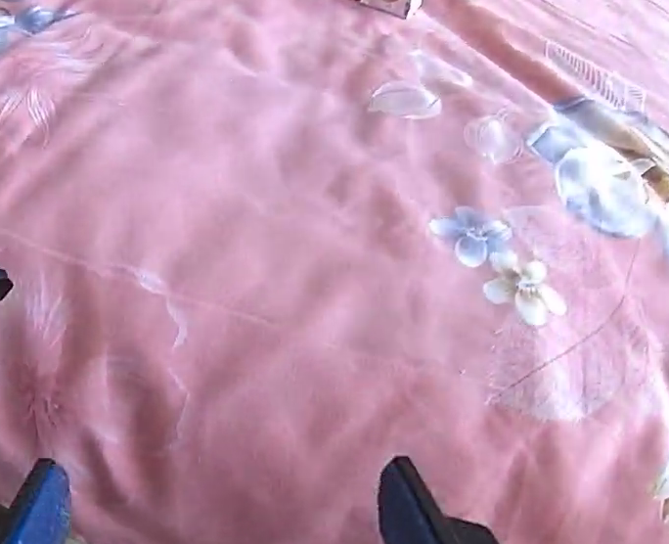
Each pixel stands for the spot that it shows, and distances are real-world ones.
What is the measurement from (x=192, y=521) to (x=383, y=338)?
0.13m

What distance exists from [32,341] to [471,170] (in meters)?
0.27

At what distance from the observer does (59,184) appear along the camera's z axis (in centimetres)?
29.3

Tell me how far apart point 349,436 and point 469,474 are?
5.9 centimetres

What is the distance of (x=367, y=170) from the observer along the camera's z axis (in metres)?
0.35

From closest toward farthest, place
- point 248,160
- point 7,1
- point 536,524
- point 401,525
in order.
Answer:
point 401,525 → point 536,524 → point 248,160 → point 7,1

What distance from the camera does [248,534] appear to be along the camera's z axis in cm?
27.0

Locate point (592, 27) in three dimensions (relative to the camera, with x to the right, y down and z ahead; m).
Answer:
(0.303, -0.278, 0.602)

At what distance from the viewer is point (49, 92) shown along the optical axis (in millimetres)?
350

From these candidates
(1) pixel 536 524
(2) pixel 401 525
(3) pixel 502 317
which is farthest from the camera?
(3) pixel 502 317

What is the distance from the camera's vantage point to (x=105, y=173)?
0.30 meters

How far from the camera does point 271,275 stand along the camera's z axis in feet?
0.94

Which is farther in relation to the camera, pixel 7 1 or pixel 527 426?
pixel 7 1

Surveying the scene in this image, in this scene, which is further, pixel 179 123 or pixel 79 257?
pixel 179 123

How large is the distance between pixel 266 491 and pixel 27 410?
12.3 centimetres

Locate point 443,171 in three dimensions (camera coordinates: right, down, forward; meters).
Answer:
(0.067, -0.061, 0.358)

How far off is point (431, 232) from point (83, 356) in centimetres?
18.8

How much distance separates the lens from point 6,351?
0.26 m

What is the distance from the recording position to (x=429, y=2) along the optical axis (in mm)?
542

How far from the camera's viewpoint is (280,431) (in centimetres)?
25.8

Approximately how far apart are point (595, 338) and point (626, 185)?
0.506ft

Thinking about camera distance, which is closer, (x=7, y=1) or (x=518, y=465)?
(x=518, y=465)

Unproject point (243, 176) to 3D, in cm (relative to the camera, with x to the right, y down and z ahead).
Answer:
(-4.9, -5.3, 32.5)
